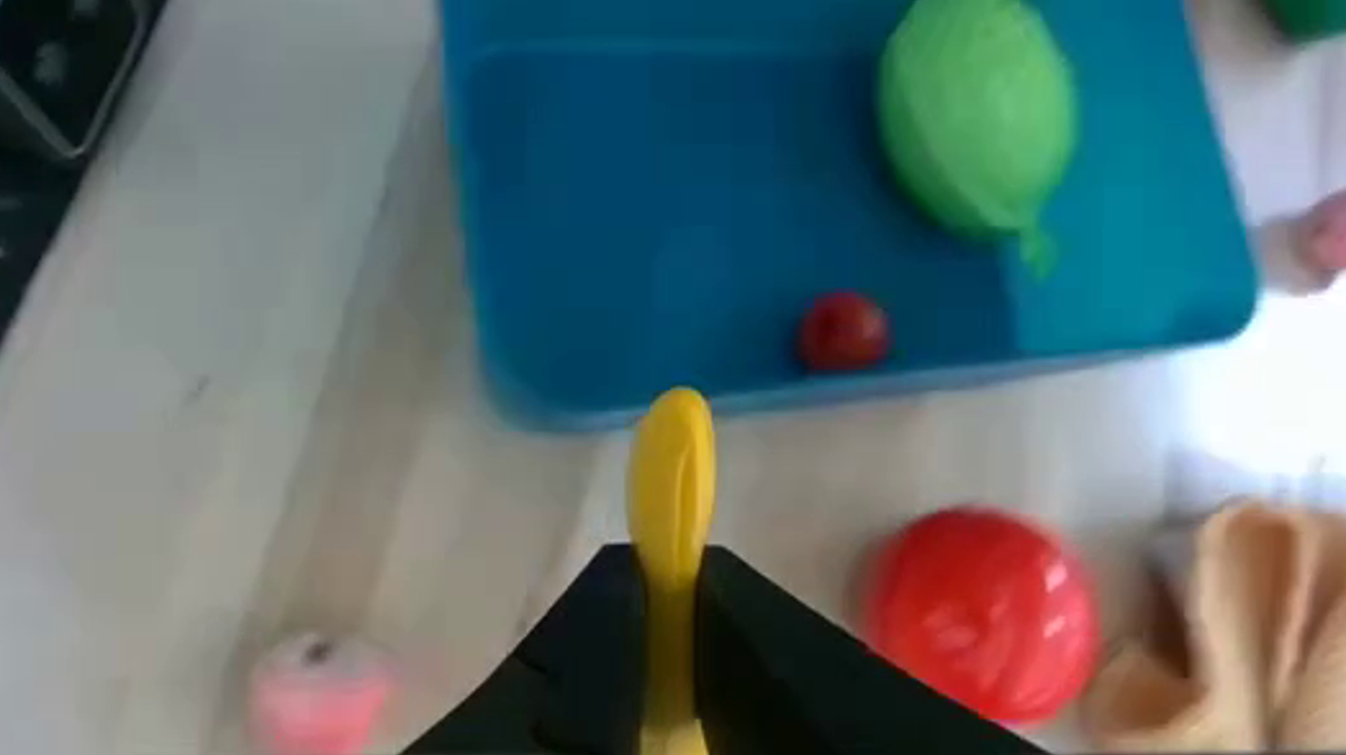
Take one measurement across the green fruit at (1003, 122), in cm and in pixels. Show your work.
True size: about 5.3 cm
Edges: (879, 89), (1075, 141)
Size in pixels = sqrt((1075 - 879)^2 + (141 - 89)^2) = 203 px
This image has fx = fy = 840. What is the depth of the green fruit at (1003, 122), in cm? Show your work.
Depth = focal length * true size / size in pixels = 840 * 5.3 / 203 = 21.9 cm
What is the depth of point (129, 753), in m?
0.182
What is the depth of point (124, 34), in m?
0.190
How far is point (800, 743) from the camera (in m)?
0.068
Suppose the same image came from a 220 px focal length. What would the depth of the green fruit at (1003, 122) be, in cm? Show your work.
Depth = focal length * true size / size in pixels = 220 * 5.3 / 203 = 5.7 cm
